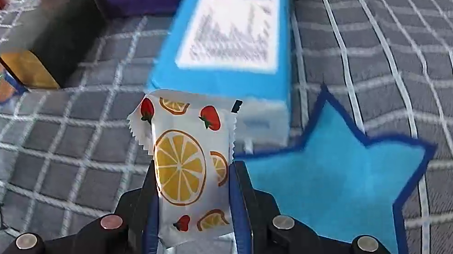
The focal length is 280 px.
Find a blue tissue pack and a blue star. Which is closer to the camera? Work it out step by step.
Blue tissue pack: pixel (228, 40), depth ~ 18.4 cm
Blue star: pixel (345, 182), depth ~ 15.9 cm
Compare the depths: 15.9 < 18.4
Closer to the camera: blue star
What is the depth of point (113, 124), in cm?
23.4
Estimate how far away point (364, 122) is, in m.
0.183
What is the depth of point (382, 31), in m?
0.228
